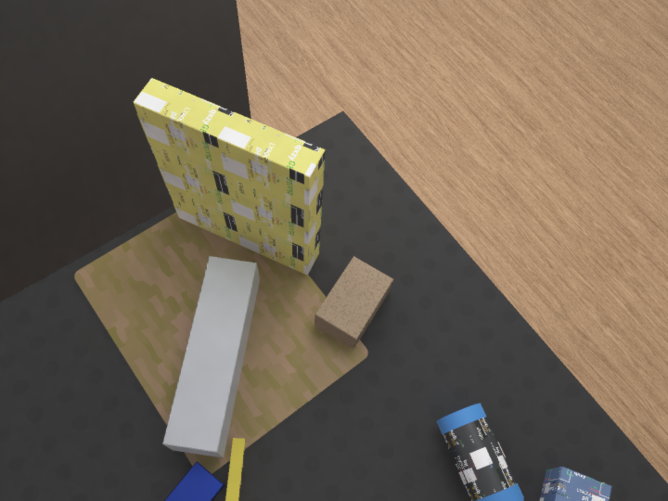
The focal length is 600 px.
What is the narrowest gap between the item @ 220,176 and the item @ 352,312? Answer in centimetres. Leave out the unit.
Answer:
4.0
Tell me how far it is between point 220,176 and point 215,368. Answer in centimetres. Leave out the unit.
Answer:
19.7
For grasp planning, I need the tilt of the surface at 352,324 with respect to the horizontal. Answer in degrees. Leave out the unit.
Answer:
0
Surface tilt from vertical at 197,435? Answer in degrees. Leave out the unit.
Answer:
90
